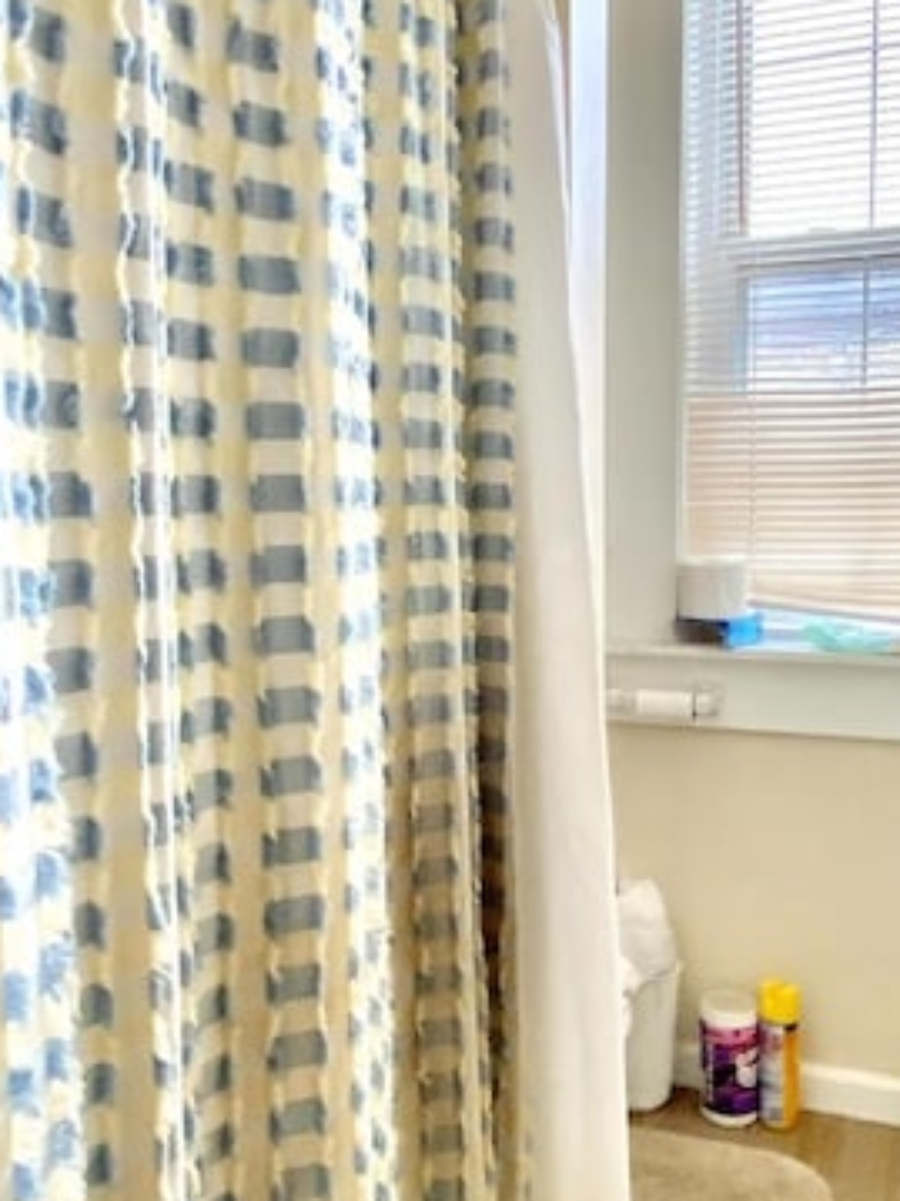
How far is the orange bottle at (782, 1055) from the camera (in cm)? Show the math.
Opposite edges: (780, 979), (779, 1132)
True span ≈ 27.3 cm
Span in pixels = √((780 − 779)² + (1132 − 979)²) = 153 px
Focal length ≈ 1170 px
Distance = focal length × true span / span in pixels = 1170 × 27.3 / 153 = 208.8 cm
